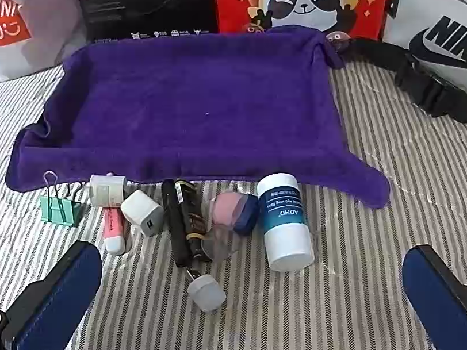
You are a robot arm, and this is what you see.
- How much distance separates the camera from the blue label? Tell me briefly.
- The depth of the blue label is 27.4cm.
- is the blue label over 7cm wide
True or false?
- False.
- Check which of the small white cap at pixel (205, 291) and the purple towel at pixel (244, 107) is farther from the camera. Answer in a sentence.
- Between the small white cap at pixel (205, 291) and the purple towel at pixel (244, 107), the more distant from the lens is the purple towel.
